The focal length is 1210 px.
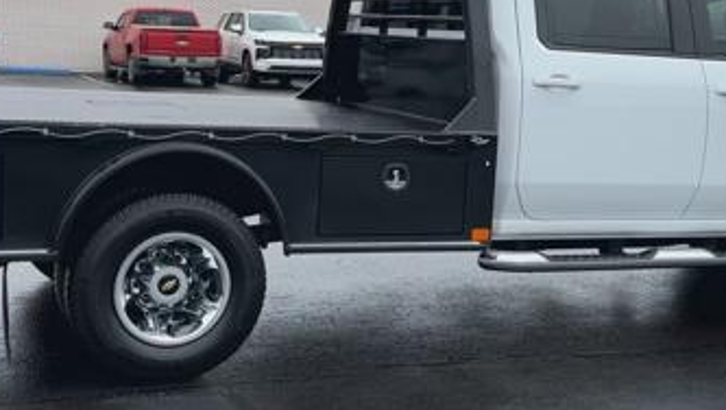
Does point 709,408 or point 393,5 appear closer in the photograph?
point 709,408

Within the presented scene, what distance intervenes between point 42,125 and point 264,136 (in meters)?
0.96

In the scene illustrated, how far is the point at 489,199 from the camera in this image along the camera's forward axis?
19.3 ft

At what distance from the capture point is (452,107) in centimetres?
613

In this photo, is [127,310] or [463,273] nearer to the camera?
[127,310]

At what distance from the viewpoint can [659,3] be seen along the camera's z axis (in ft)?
20.9

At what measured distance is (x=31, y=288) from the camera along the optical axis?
24.2ft

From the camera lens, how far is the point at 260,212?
567 centimetres

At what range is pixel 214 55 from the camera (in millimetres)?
25198

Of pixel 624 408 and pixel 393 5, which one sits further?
pixel 393 5

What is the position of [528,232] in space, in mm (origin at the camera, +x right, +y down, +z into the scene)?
(850, 140, 6152)

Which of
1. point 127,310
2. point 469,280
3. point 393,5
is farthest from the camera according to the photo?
point 469,280

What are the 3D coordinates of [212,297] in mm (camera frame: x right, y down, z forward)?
(-689, 425, 5603)

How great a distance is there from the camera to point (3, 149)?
5054 mm

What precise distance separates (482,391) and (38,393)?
2021 mm

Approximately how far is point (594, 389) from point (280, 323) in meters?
1.90

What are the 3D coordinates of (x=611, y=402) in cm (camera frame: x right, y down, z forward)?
(116, 92, 559)

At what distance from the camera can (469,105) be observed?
5.85m

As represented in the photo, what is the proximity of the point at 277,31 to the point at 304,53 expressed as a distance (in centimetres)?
121

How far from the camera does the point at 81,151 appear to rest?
204 inches

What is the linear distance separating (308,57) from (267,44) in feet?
3.02

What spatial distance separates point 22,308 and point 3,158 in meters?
2.08

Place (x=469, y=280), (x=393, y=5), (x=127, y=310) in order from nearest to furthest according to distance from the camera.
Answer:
(x=127, y=310) → (x=393, y=5) → (x=469, y=280)
